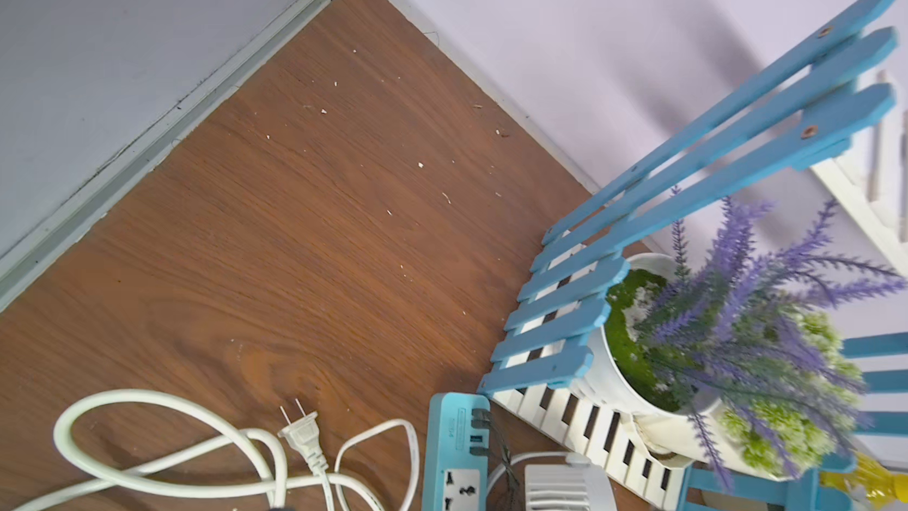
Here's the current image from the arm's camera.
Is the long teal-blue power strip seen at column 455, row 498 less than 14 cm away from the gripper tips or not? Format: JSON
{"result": false}

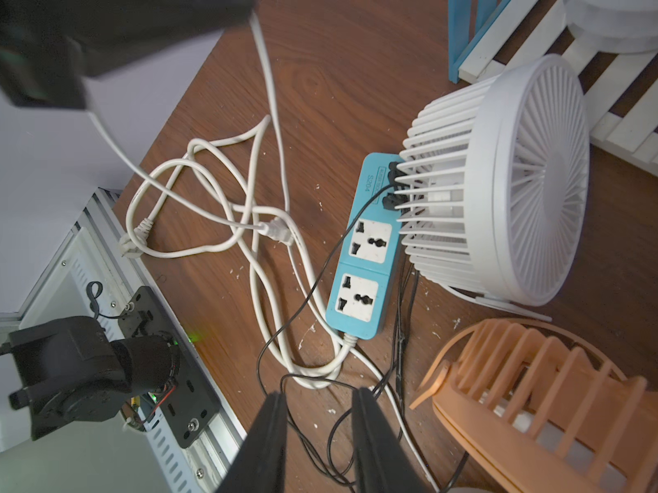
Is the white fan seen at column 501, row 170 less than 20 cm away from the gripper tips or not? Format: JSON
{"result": true}

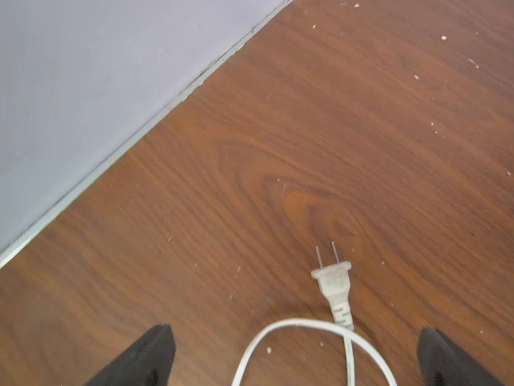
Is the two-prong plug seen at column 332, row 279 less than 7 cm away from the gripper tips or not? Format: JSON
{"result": false}

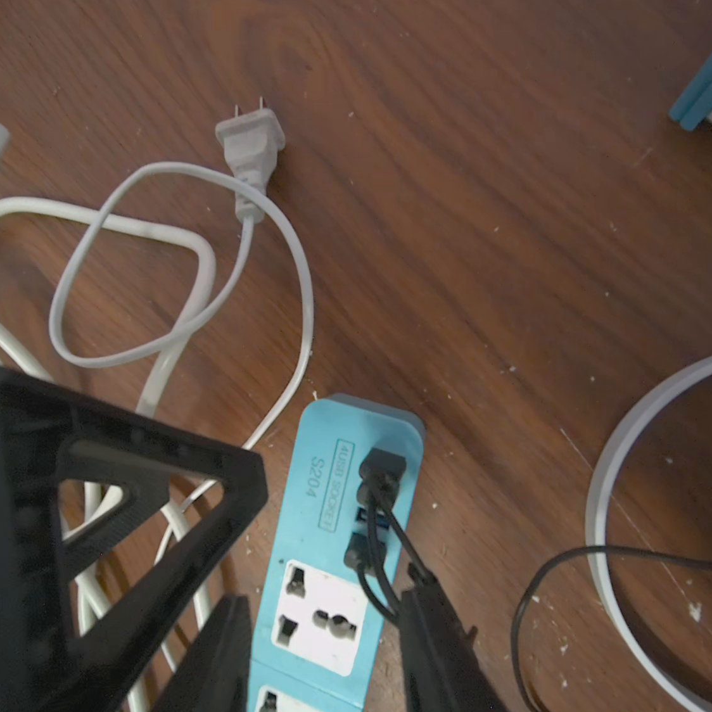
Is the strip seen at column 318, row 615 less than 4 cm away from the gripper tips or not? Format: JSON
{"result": false}

